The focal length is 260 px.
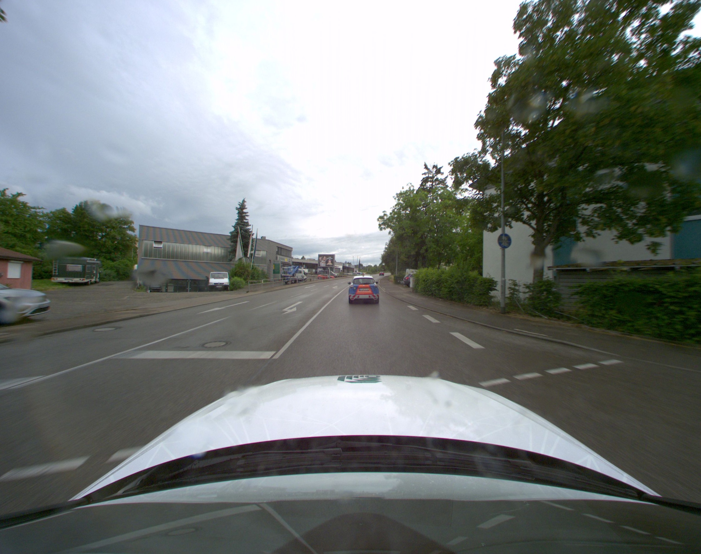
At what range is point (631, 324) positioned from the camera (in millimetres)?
6818

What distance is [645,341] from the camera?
6.10 meters

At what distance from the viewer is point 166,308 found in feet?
40.4

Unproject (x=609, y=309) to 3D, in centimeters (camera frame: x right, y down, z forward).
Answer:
(699, 93, 721)

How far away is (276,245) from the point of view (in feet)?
156

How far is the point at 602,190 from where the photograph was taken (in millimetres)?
8243

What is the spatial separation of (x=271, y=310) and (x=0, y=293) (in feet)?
27.1

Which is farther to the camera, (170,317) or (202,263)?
(202,263)

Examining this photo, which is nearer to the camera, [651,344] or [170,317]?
[651,344]

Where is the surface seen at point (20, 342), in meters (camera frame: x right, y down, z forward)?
(-7.94, 1.56, 6.22)

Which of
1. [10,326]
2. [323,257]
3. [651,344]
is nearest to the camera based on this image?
[651,344]

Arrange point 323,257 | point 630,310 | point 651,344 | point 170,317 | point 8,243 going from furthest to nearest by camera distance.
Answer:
1. point 323,257
2. point 8,243
3. point 170,317
4. point 630,310
5. point 651,344

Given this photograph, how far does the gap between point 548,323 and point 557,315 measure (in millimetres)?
1101

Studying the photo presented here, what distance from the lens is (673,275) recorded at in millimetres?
6575

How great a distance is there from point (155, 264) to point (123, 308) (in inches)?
1137

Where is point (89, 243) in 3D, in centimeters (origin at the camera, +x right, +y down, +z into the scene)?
(-4484, -524, 4417)

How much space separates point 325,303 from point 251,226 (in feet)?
80.4

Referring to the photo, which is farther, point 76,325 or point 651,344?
point 76,325

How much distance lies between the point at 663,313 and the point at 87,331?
1524cm

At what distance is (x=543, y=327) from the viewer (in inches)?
289

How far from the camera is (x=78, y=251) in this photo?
42.7 m

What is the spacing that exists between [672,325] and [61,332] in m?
15.7

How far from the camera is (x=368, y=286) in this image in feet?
45.2
